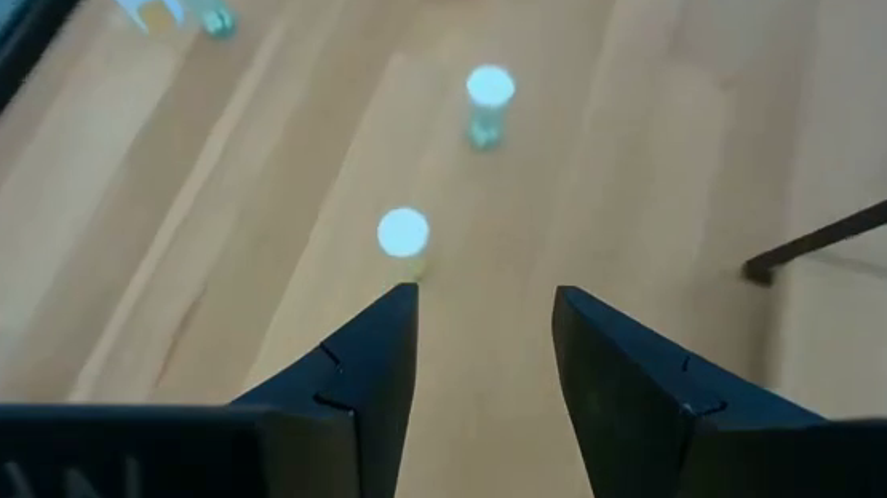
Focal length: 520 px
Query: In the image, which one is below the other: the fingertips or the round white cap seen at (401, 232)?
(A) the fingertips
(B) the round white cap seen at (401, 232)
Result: A
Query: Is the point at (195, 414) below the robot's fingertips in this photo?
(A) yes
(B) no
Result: A
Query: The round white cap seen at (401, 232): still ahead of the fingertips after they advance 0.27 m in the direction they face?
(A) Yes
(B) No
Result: B
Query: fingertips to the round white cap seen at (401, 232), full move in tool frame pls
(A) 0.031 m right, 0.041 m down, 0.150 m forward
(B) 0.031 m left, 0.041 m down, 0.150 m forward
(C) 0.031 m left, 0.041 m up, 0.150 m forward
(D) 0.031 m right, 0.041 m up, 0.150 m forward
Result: B
